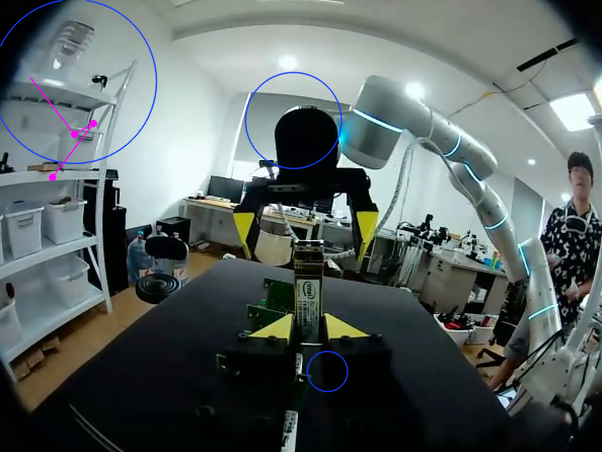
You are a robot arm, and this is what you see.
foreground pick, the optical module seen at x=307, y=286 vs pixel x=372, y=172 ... The optical module seen at x=307, y=286.
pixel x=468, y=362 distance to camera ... 0.29 meters.
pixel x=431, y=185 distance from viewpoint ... 2.84 meters.
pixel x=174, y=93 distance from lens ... 1.86 meters.
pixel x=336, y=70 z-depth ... 2.03 meters.
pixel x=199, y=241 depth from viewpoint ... 3.04 meters.
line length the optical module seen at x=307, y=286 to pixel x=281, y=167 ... 0.16 meters.
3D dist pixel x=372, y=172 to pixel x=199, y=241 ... 2.82 meters.
